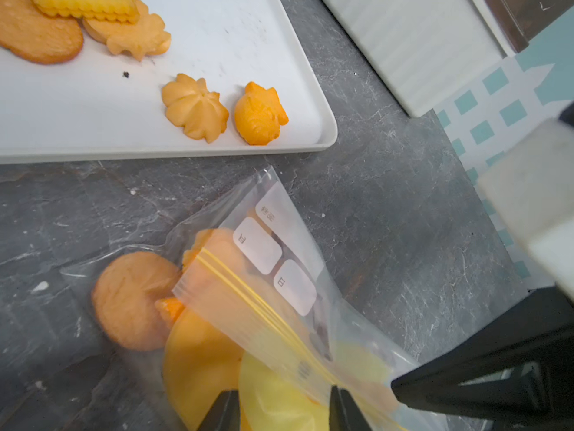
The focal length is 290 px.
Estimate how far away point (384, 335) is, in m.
0.23
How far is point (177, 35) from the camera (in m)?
0.21
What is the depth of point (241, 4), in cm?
26.8
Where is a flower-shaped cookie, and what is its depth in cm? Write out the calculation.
Location: (195, 112)
Opposite edges: (177, 125), (211, 92)
Span in pixels = √((211 − 177)² + (125 − 92)²) = 47 px
Actual span ≈ 3.1 cm
Distance from the camera = focal length × actual span ÷ span in pixels = 290 × 3.1 ÷ 47 = 19.1 cm
